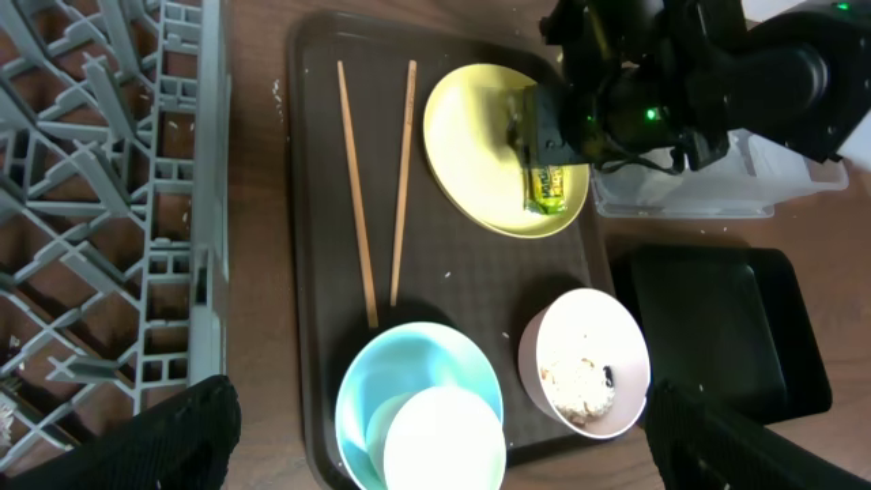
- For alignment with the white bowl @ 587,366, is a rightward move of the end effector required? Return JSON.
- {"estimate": true}
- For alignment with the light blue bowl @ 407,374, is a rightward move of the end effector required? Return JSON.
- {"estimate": false}
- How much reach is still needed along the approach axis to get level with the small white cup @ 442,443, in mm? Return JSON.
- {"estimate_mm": 106}
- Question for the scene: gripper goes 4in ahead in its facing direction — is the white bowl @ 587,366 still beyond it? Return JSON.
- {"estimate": true}
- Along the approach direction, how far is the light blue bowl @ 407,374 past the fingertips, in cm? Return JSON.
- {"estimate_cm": 19.0}
